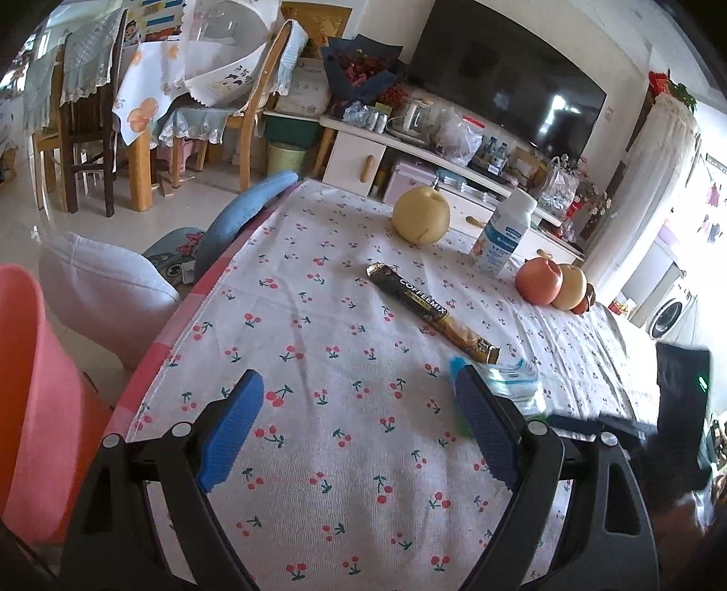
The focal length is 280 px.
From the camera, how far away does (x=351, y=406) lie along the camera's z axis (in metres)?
0.178

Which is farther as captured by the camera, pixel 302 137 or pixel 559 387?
pixel 302 137

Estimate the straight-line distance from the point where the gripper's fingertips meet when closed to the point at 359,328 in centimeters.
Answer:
10.3

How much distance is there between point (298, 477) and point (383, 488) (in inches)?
2.05

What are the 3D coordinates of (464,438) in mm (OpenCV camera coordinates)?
(80, 107, 181)

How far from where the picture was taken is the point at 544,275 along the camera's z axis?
0.344 meters

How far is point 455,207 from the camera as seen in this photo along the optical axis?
1.330 metres

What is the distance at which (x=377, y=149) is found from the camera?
119.6cm

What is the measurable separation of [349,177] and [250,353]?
128.2 centimetres

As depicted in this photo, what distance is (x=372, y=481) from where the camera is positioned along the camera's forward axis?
0.465ft

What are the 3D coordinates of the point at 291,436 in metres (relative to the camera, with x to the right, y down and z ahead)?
(-0.041, 0.084, 0.150)

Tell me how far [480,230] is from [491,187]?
0.244 meters

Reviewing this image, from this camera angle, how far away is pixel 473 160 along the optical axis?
1.261 meters

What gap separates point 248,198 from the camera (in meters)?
0.304

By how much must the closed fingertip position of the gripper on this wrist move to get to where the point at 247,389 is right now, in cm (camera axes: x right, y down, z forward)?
(-4.2, 0.1, -3.4)

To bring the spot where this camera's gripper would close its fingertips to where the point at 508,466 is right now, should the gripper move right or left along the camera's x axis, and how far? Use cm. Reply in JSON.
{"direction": "right", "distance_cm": 4.3}

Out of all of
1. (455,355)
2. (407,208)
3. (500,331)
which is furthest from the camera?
(407,208)

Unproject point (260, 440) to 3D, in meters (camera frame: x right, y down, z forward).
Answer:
(-0.058, 0.085, 0.141)

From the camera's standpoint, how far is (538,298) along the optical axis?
35.8cm

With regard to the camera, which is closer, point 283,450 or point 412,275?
point 283,450

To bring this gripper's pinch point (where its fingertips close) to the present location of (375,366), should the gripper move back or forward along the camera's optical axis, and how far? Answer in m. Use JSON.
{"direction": "forward", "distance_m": 0.079}

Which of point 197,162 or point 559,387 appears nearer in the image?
point 559,387

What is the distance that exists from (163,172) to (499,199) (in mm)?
1901

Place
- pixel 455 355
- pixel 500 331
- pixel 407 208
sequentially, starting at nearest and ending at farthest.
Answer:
1. pixel 455 355
2. pixel 500 331
3. pixel 407 208

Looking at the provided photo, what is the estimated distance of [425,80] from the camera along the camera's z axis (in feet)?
3.725

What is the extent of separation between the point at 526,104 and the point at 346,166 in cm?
115.1

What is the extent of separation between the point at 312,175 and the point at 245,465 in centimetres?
142.3
